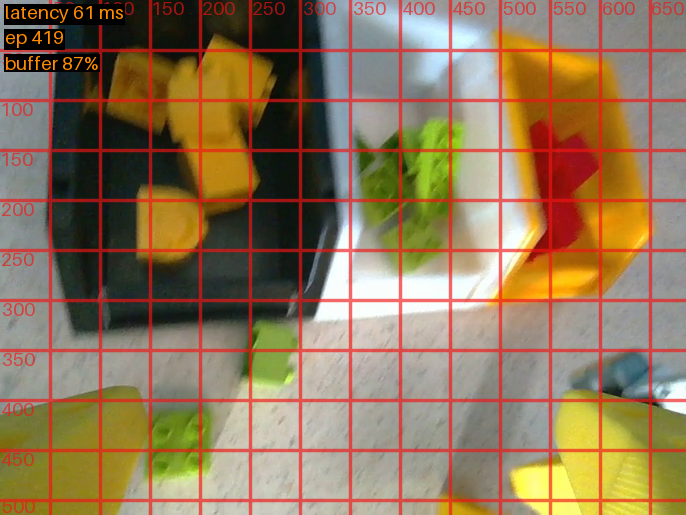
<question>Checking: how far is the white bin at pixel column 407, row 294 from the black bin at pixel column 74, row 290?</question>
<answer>They're about 0.172 m apart.</answer>
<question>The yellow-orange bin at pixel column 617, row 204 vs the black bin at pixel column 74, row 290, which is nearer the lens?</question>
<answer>The black bin, I think.</answer>
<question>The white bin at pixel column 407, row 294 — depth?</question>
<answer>Around 0.253 m.</answer>
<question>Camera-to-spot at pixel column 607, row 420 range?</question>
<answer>Close to 0.075 m.</answer>
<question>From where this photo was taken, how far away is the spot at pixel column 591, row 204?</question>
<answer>Its depth is about 0.328 m.</answer>
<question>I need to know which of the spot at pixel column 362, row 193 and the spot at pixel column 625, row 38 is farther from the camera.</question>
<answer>That would be the spot at pixel column 625, row 38.</answer>
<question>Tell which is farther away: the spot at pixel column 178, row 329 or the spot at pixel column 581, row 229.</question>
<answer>The spot at pixel column 581, row 229 is the farther one.</answer>
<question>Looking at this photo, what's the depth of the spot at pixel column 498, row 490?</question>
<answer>I'd estimate 0.292 m.</answer>
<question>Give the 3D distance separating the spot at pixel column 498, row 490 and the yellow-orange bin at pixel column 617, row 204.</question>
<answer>About 0.226 m apart.</answer>
